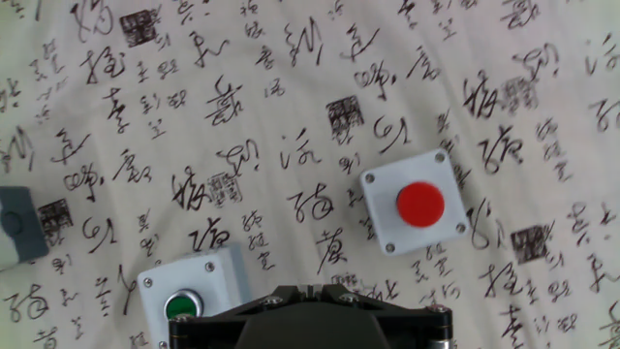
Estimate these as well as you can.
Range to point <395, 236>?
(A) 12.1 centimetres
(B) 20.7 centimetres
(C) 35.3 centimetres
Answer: C
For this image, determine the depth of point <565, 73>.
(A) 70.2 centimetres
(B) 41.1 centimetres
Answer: B
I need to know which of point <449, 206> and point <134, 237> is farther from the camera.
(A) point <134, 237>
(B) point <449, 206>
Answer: A
